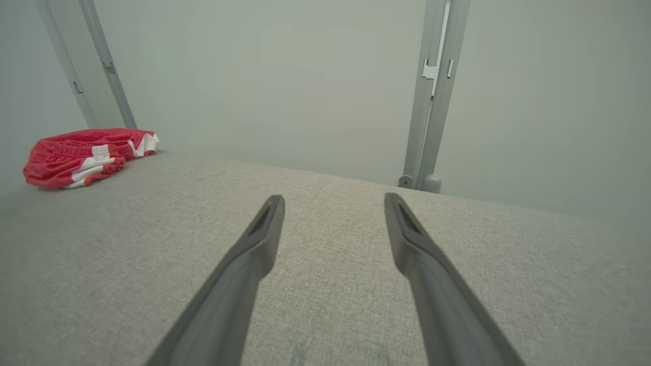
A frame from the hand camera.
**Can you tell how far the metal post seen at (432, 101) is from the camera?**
54.3 centimeters

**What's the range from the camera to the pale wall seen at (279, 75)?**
63.0 centimeters

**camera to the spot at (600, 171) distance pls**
48.1 centimeters

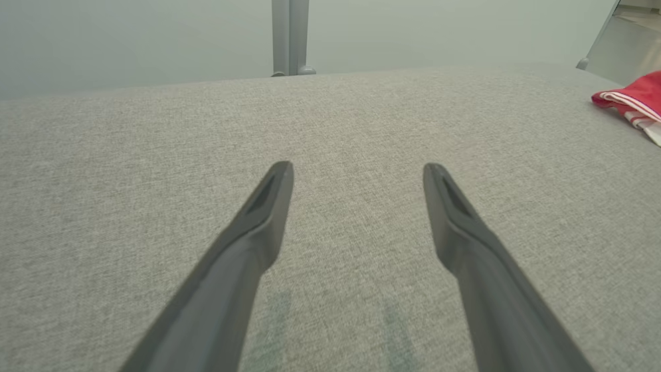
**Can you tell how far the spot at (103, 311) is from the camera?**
13.3 centimeters

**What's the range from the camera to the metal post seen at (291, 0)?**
56.5 centimeters

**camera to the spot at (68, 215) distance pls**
16.4 centimeters

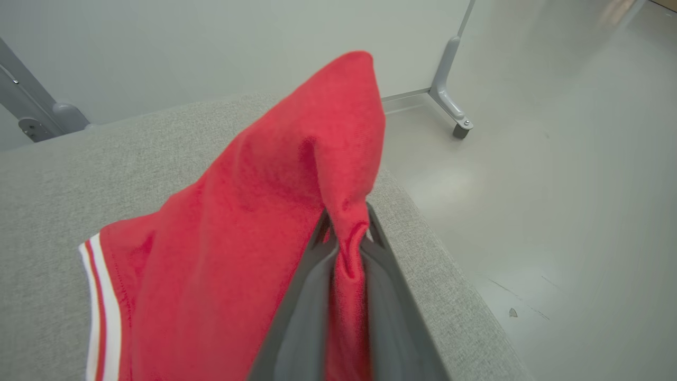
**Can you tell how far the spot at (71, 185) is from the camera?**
22.8 centimeters

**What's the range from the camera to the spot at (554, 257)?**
54.4 centimeters

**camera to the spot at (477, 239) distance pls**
55.8 centimeters

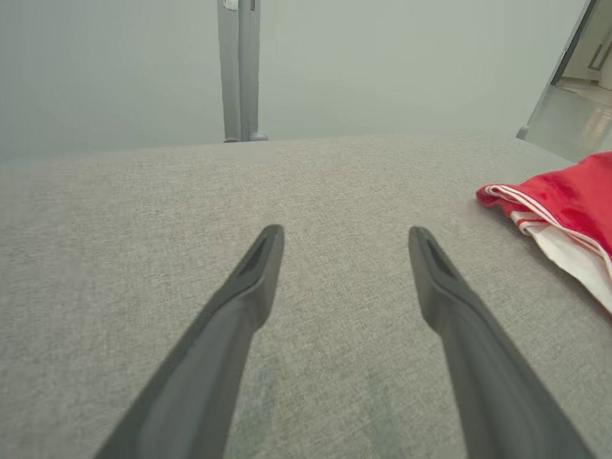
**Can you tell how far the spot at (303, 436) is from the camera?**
12.3 centimeters

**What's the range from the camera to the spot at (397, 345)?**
15.5 centimeters

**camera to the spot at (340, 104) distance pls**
70.8 centimeters

